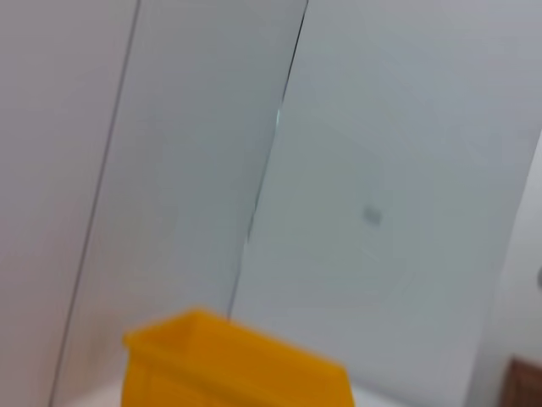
which nearer the spot at (523, 314) or the spot at (280, 164) - the spot at (280, 164)
camera-to-spot at (533, 201) distance - 2.51m
the spot at (504, 358) distance from viewpoint - 2.57m
depth to the spot at (446, 19) - 0.80m
farther from lens, the spot at (537, 283) or the spot at (30, 369) - the spot at (537, 283)
3D distance between the spot at (446, 19) and the spot at (523, 314) - 2.16m
spatial distance the spot at (533, 201) to the spot at (280, 164) - 2.05m
